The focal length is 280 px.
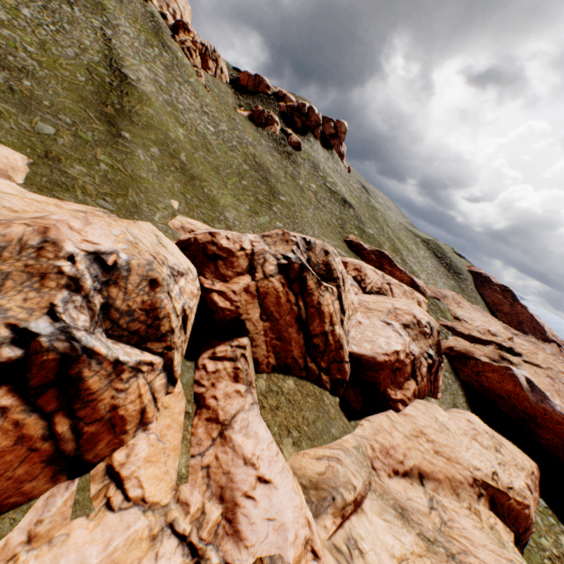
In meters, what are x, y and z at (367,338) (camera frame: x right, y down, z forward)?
(8.02, 5.30, 26.31)

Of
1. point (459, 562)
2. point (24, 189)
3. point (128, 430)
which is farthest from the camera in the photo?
point (24, 189)

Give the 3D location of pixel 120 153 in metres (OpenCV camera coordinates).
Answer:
(-14.36, -11.39, 25.05)

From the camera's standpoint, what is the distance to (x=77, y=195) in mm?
20047

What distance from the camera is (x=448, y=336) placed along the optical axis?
147 feet

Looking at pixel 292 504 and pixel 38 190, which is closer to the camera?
pixel 292 504

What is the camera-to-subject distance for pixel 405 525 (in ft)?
55.2

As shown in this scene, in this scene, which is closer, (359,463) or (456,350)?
(359,463)

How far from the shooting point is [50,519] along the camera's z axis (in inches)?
400

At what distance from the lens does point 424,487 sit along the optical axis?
20312 mm

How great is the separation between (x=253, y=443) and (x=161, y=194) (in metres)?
21.9

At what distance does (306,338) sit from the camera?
71.7 feet

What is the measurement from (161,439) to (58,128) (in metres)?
24.9

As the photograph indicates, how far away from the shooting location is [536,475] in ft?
96.1

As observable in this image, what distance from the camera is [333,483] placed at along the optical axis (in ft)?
50.1

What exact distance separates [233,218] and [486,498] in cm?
3284

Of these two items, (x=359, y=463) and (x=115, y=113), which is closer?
(x=359, y=463)

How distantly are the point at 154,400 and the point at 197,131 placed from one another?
35529 mm

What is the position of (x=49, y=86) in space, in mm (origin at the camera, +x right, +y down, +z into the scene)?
(-20097, -16894, 24406)

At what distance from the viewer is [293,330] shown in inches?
841

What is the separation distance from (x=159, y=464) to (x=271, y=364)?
9298 mm

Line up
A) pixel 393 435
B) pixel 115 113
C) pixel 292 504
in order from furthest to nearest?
pixel 115 113, pixel 393 435, pixel 292 504

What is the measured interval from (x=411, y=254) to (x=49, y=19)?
67304 mm
